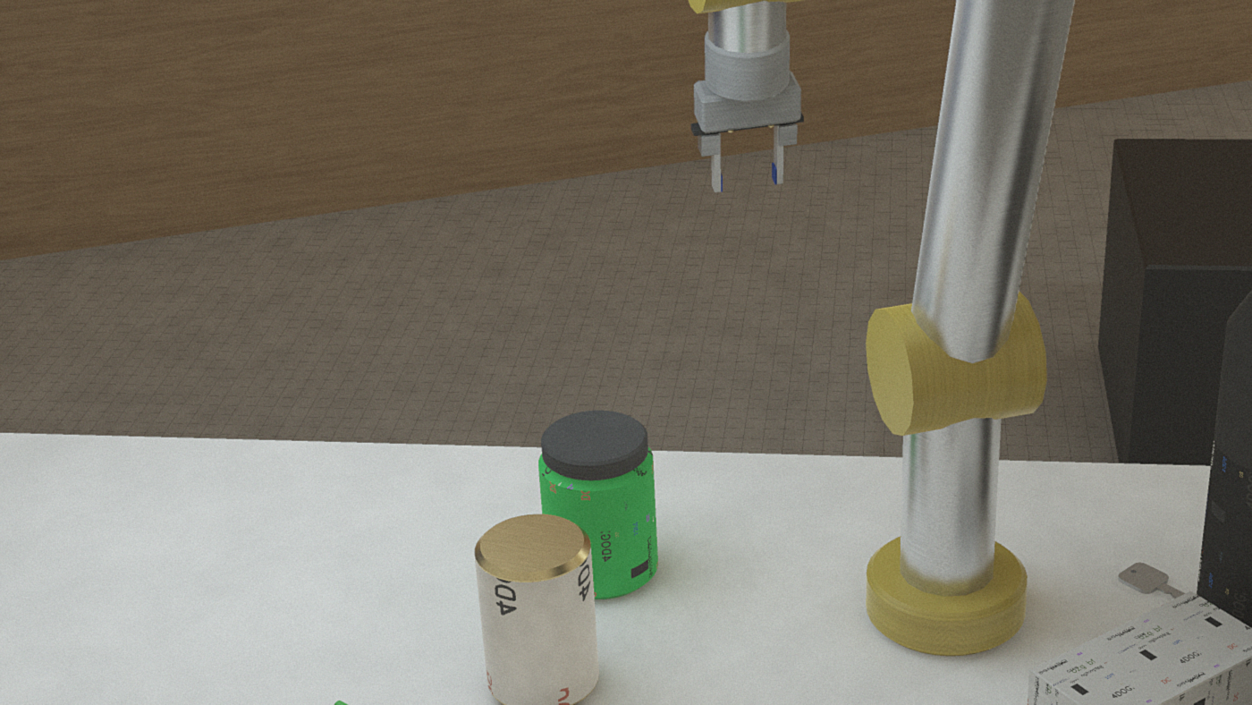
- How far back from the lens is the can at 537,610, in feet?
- 3.9 feet
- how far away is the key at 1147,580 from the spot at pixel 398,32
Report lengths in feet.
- 7.5 feet
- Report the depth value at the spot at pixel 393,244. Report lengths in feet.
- 11.0 feet
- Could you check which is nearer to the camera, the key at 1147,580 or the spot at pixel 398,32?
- the key at 1147,580
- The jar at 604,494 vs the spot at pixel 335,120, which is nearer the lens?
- the jar at 604,494
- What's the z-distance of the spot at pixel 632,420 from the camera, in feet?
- 4.4 feet
